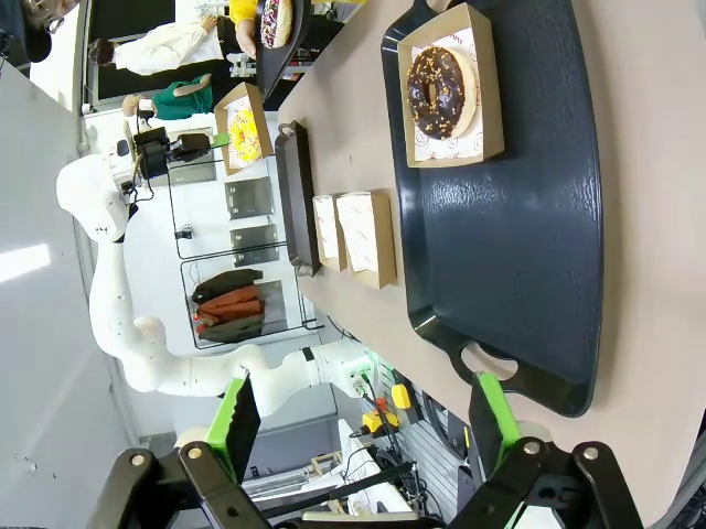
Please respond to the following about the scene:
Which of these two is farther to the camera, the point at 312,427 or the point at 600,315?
the point at 312,427

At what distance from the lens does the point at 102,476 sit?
271.2 cm

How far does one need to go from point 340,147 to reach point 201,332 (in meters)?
3.766

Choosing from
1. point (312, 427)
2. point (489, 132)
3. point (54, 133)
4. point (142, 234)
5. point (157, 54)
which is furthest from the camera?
point (312, 427)

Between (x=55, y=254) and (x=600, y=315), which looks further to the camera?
(x=55, y=254)

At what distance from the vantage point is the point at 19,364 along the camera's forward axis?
193.7cm

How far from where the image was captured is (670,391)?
0.673ft

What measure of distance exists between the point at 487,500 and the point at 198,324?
14.064 feet

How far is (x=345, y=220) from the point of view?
67.3cm

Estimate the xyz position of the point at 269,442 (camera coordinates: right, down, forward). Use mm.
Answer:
(-1014, 2028, 4446)

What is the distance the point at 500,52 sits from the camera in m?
0.298

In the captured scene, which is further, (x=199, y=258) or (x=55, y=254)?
(x=199, y=258)

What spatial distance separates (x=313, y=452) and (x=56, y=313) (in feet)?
11.040

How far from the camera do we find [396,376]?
3.193 feet

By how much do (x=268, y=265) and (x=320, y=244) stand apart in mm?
3638

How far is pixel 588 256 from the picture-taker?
26.4cm

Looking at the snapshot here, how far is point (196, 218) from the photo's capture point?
4023mm

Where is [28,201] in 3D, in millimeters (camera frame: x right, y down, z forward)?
(-2518, -563, 2314)

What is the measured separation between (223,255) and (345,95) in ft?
12.462

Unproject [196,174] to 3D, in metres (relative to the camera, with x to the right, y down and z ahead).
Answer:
(-1.680, -1.063, 3.961)

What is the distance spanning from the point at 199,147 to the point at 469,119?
0.497 metres

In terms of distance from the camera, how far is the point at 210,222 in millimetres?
4087

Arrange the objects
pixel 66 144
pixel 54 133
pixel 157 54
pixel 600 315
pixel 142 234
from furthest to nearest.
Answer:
pixel 142 234, pixel 66 144, pixel 54 133, pixel 157 54, pixel 600 315
